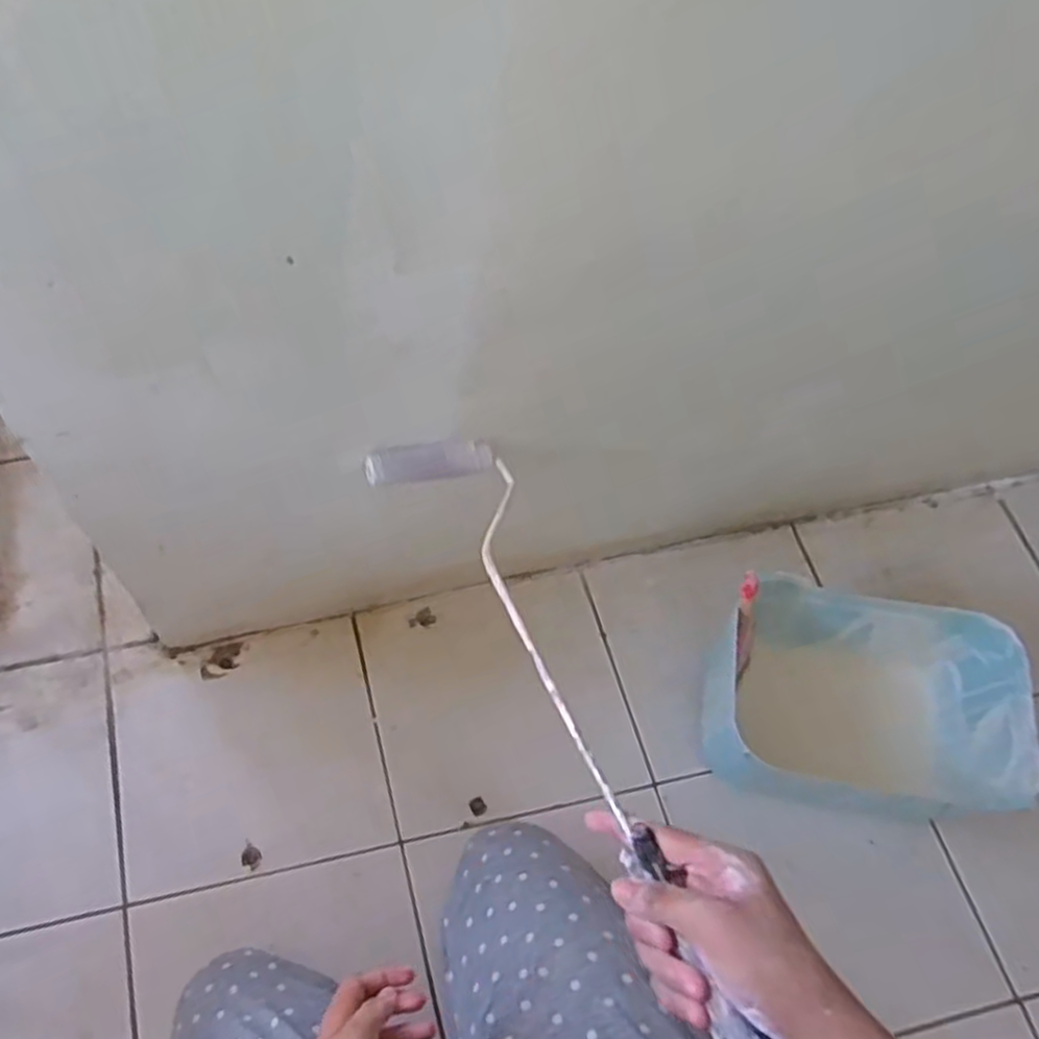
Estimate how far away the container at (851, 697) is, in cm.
87.0
